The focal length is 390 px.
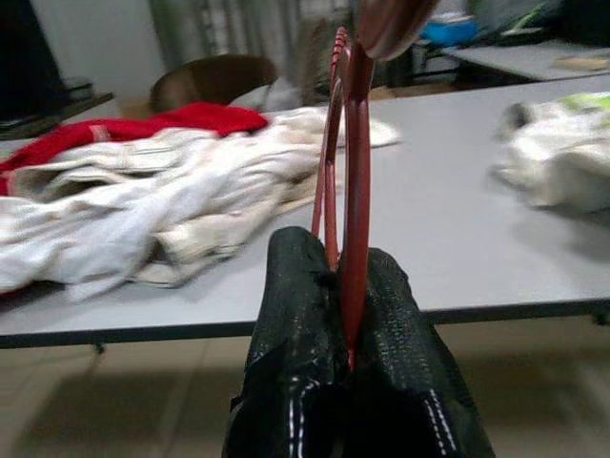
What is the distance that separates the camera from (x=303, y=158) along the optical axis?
1.464 ft

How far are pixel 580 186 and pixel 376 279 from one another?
0.37 meters

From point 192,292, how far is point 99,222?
10.3 centimetres

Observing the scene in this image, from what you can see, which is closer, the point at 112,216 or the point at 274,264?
the point at 274,264

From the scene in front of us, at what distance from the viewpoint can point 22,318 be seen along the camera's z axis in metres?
0.32

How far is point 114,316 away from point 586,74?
105.3cm

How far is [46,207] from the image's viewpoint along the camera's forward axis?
0.33 m

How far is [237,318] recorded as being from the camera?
0.955 ft

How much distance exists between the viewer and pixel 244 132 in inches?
28.11

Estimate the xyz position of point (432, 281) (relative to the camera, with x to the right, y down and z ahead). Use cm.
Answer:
(10.1, 4.3, 30.7)

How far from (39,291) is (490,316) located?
1.272 feet

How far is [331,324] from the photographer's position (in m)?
0.06

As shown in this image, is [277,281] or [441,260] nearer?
[277,281]

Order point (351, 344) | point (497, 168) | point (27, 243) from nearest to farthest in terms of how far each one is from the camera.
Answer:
point (351, 344), point (27, 243), point (497, 168)

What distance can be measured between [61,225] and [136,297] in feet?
0.30

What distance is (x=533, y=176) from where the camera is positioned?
0.39m

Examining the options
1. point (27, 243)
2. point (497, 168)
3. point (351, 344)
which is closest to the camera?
point (351, 344)

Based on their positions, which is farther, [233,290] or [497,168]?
[497,168]

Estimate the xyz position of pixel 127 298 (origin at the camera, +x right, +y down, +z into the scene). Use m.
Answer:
(-0.154, 0.060, 0.328)

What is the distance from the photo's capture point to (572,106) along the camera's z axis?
0.53 metres

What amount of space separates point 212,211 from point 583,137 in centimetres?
39.3

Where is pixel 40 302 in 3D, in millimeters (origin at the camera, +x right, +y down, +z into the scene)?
(-234, 66, 337)

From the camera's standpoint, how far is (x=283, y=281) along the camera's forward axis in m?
0.07
